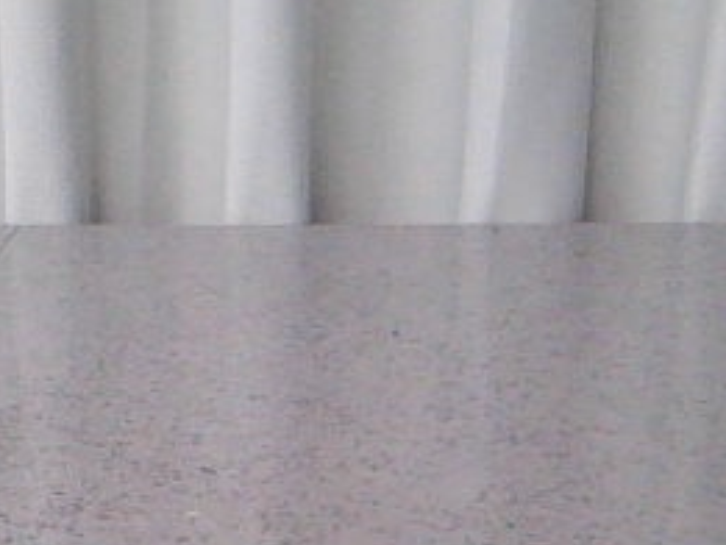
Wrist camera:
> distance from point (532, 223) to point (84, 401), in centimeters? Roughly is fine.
38 centimetres
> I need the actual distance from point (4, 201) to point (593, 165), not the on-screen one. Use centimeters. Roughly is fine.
34 centimetres
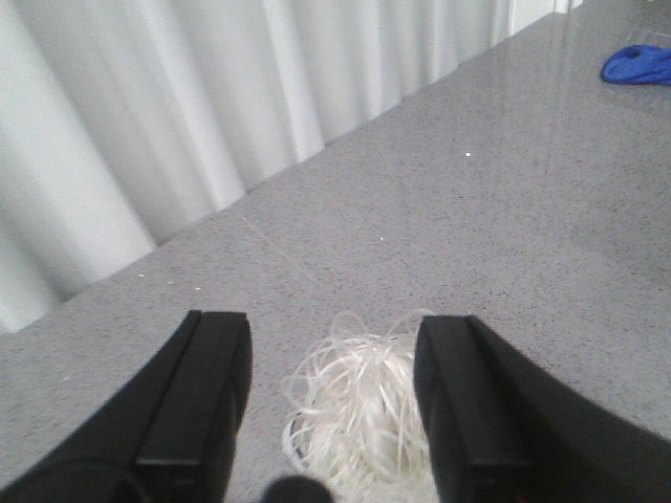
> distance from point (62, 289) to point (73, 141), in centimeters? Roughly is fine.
19 centimetres
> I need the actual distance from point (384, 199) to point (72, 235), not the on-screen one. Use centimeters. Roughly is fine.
35 centimetres
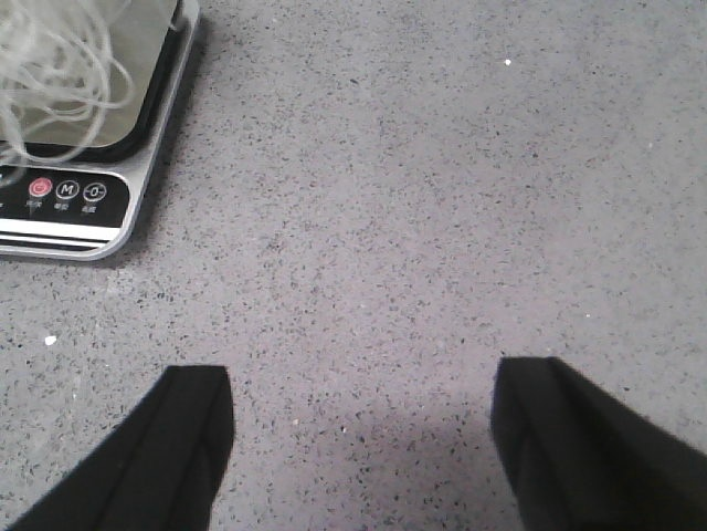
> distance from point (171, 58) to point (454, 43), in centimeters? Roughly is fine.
19 centimetres
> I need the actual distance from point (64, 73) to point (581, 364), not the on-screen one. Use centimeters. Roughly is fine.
32 centimetres
